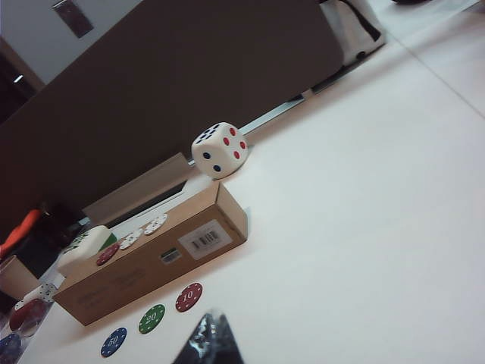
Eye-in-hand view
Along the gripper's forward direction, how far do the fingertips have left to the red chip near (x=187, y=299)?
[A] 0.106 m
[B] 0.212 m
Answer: B
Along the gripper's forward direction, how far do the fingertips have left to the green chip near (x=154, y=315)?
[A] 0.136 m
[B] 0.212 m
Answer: B
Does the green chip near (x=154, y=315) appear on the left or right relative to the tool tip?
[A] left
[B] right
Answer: A
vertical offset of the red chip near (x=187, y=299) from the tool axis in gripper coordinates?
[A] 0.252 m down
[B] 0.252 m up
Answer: A
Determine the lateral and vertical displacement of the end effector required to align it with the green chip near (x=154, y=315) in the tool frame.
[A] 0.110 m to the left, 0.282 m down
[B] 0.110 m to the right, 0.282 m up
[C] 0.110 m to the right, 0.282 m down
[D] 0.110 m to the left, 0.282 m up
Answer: A
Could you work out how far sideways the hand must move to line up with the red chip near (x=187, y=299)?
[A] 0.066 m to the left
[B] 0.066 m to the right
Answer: A
